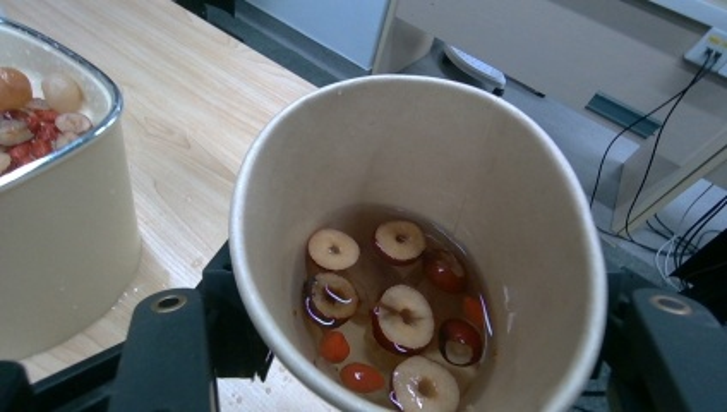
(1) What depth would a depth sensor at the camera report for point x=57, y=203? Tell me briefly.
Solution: Estimated at 0.166 m.
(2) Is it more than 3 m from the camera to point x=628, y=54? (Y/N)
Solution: N
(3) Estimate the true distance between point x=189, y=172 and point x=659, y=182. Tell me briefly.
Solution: About 1.468 m.
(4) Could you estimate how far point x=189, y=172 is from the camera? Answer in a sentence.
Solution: It's 0.333 m away.
